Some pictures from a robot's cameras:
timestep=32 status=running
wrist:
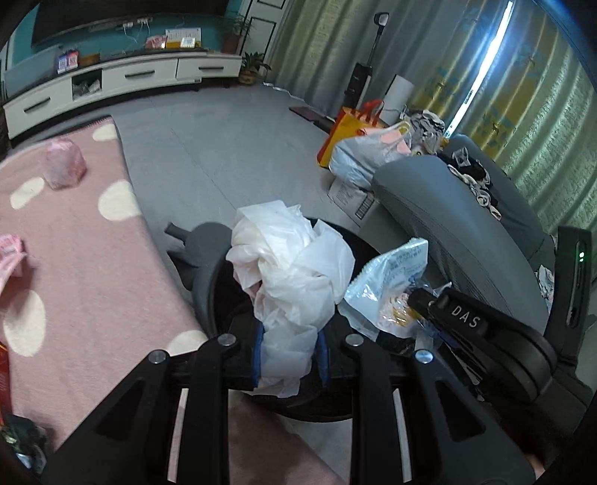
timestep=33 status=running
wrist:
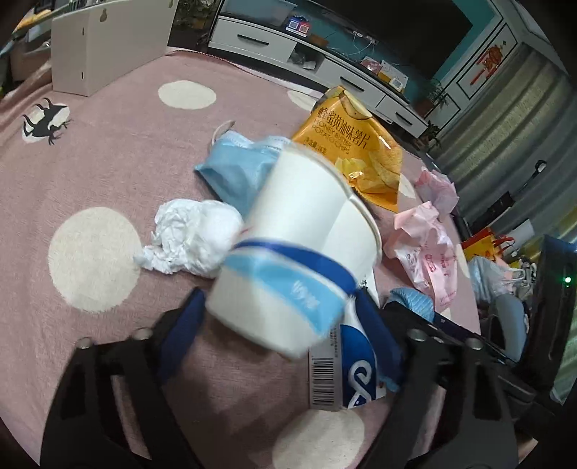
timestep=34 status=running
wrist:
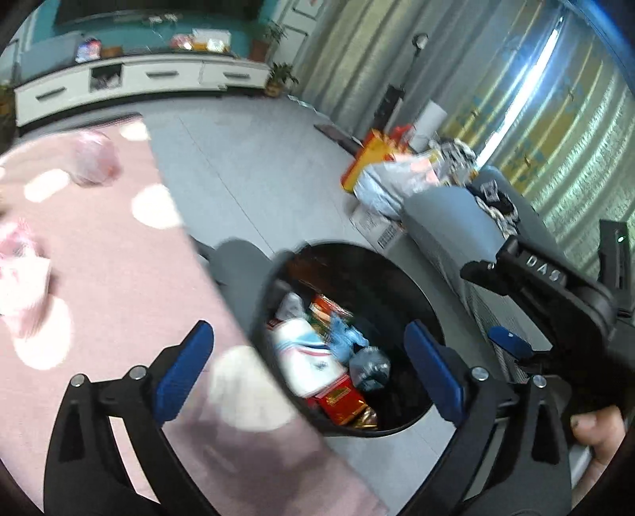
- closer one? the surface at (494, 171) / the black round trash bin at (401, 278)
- the black round trash bin at (401, 278)
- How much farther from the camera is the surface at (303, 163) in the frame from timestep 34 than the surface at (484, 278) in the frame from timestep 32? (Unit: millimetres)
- 876 millimeters
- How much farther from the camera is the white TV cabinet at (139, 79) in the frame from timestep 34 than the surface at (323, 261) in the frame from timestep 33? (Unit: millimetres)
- 907 millimeters
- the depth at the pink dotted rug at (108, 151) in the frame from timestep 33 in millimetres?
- 133 millimeters
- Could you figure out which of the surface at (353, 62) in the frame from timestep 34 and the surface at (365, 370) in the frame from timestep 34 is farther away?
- the surface at (353, 62) in the frame from timestep 34
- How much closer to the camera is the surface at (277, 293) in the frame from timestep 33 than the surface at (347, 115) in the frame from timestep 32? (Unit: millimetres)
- 920 millimeters
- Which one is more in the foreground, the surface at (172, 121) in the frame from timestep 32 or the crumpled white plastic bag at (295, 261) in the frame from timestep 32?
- the crumpled white plastic bag at (295, 261) in the frame from timestep 32
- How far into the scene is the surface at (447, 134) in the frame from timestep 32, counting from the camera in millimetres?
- 1218 millimeters
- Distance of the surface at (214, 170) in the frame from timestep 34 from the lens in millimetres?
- 972 millimeters
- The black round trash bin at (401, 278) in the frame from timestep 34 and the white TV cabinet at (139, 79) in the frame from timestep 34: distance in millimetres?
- 1860 millimeters
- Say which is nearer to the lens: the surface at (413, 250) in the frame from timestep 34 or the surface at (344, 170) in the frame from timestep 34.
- the surface at (413, 250) in the frame from timestep 34
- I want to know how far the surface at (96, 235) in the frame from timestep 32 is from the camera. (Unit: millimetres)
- 173 millimeters
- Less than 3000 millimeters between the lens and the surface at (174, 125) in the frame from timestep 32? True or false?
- true
